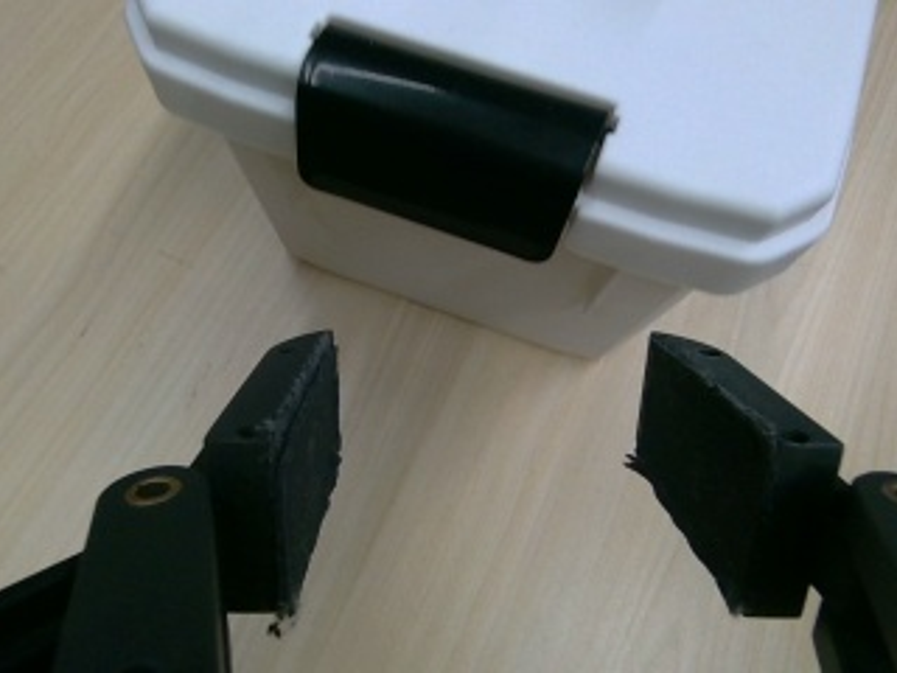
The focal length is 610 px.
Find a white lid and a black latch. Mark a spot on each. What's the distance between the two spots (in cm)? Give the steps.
White lid: pixel (727, 77), depth: about 13.6 cm
Black latch: pixel (447, 147), depth: about 13.2 cm
Difference in the image plane: about 6.6 cm
Depth difference = 13.6 - 13.2 = 0.4 cm
Distance = sqrt(difference in the image plane^2 + depth difference^2) = sqrt(6.6^2 + 0.4^2) = 6.6 cm
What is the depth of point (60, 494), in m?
0.246
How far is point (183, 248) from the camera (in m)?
0.281
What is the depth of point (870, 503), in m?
0.064
